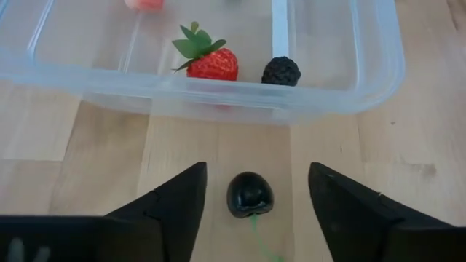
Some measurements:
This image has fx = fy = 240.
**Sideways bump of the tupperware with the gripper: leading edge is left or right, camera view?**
right

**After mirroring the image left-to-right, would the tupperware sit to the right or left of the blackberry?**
left

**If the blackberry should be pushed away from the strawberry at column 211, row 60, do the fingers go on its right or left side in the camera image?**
left

